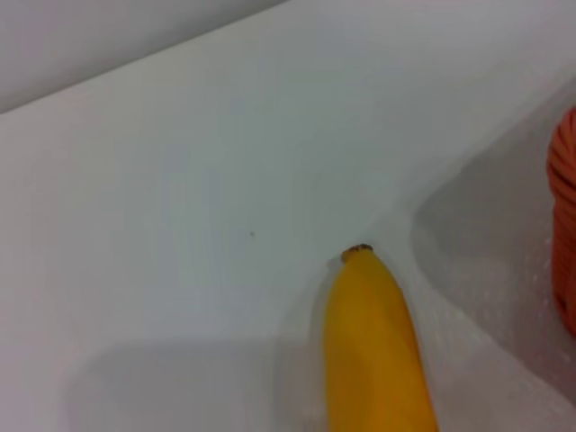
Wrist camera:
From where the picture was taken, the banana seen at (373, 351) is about 201 mm away.
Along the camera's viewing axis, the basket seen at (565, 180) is 171 mm out.
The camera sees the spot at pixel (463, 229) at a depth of 271 mm.
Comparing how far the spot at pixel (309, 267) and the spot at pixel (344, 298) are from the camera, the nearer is the spot at pixel (344, 298).
